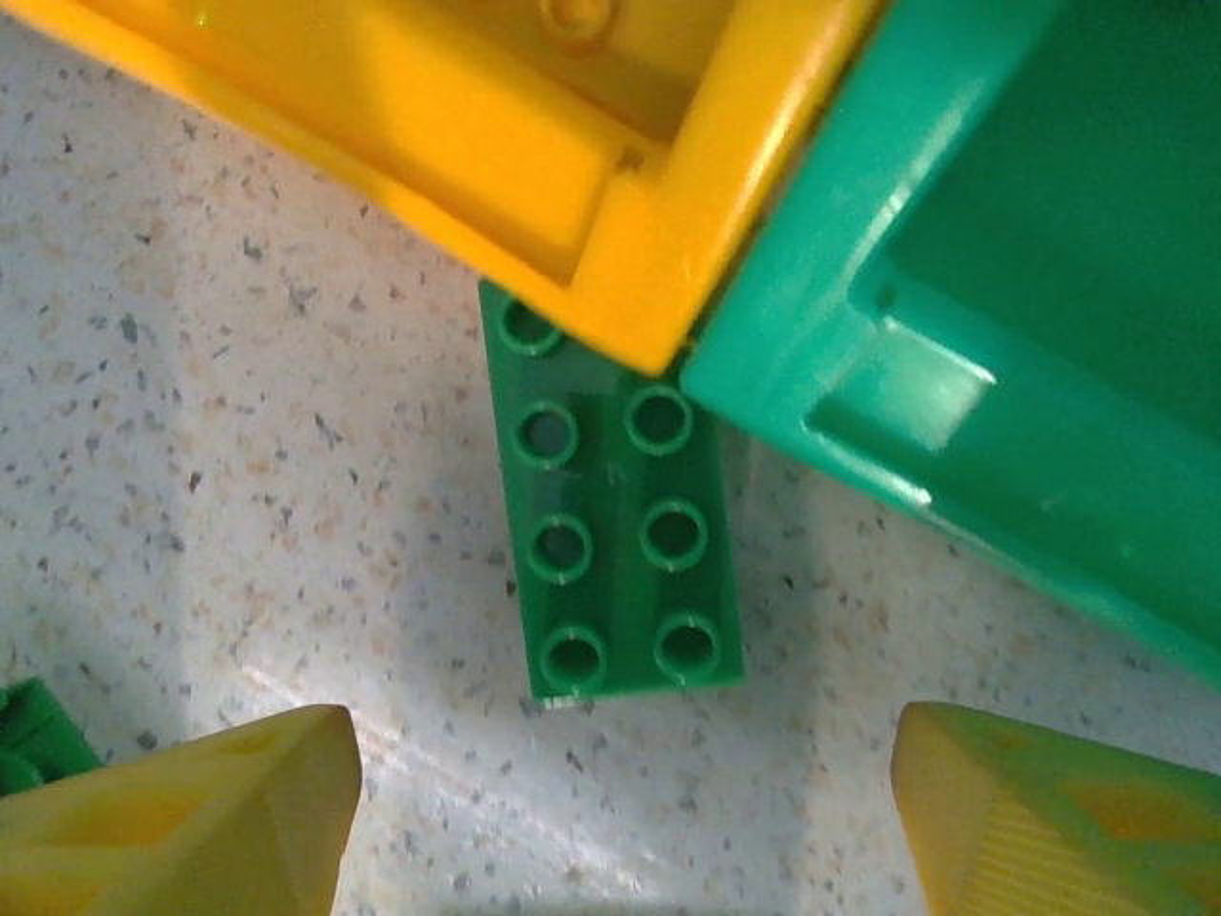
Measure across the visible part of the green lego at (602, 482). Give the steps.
Actual size: about 3.1 cm
Endpoints: (506, 495), (718, 468)
Apparent size = sqrt((718 - 506)^2 + (495 - 468)^2) = 214 px
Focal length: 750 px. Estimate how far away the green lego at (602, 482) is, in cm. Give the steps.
Distance = focal length * actual size / apparent size = 750 * 3.1 / 214 = 10.9 cm
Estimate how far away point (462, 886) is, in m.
0.132
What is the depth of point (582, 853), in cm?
13.0
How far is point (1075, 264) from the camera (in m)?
0.118
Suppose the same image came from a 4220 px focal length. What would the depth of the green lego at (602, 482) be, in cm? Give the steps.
Distance = focal length * actual size / apparent size = 4220 * 3.1 / 214 = 61.1 cm
